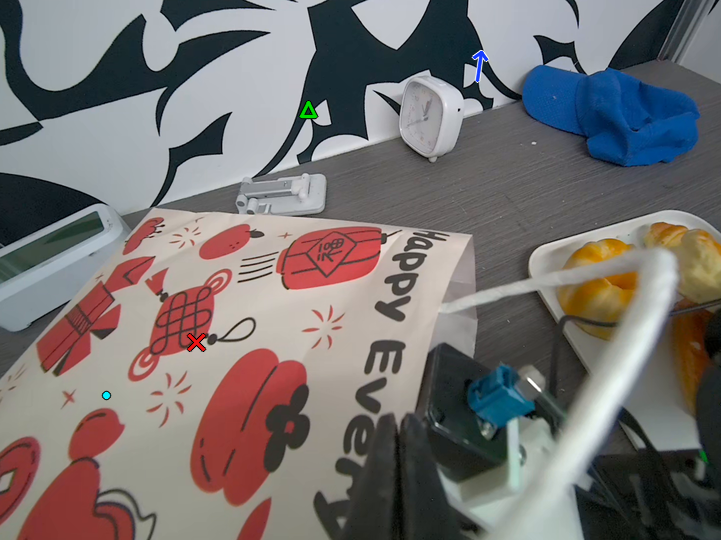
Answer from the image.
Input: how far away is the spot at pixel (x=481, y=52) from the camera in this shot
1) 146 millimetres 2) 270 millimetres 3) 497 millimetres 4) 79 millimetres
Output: 3) 497 millimetres
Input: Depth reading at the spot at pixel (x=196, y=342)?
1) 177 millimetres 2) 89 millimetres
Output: 1) 177 millimetres
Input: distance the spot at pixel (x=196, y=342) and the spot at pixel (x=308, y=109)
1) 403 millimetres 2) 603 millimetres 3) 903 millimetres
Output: 1) 403 millimetres
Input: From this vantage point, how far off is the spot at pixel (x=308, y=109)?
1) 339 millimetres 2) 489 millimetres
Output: 2) 489 millimetres
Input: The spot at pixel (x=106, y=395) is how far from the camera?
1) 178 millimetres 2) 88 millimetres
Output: 1) 178 millimetres
